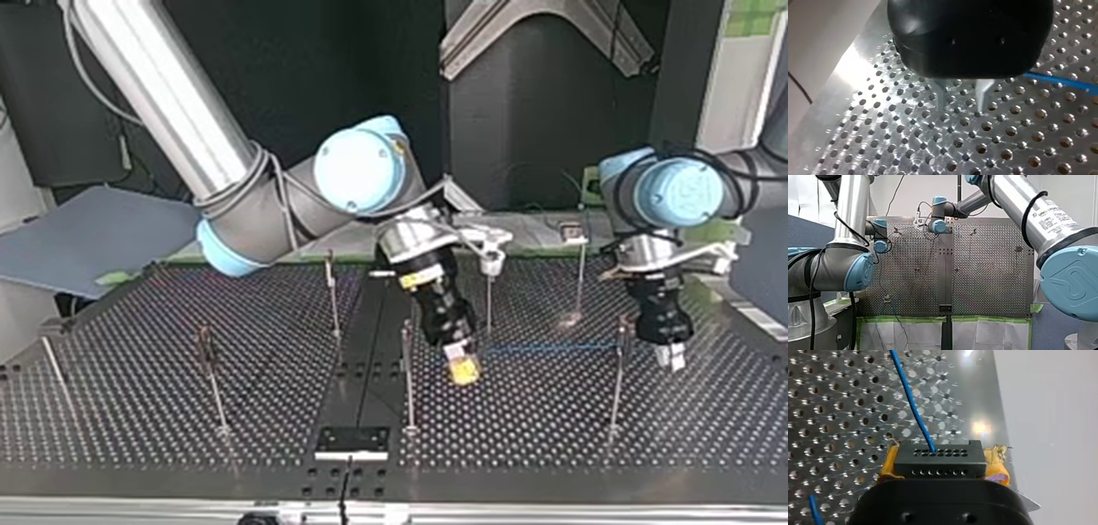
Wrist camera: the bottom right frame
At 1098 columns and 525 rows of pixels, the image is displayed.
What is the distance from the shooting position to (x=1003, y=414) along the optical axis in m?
0.294

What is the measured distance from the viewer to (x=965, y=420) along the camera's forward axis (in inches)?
11.36

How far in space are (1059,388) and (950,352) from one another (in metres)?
0.145

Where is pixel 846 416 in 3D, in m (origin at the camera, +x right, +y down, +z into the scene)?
(-0.105, -0.023, 0.269)

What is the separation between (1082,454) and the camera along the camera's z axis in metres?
0.322

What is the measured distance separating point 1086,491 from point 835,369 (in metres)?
0.344

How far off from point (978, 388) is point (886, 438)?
12.2 cm

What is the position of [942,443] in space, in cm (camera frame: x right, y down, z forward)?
(-0.1, 0.7, 28.7)

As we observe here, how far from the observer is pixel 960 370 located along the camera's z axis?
283 mm

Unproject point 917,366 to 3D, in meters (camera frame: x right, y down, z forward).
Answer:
(-0.029, -0.079, 0.275)

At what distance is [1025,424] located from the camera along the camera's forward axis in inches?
12.13

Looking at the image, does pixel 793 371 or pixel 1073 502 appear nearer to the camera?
pixel 793 371

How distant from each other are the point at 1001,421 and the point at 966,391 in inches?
2.21

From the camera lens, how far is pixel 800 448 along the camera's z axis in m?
0.264

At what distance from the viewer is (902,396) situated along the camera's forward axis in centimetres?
27.5

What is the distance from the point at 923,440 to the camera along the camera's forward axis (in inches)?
11.16

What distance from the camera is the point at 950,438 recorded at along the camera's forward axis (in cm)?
28.8

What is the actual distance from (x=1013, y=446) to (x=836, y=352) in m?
0.230

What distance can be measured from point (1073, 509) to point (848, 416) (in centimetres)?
30.6
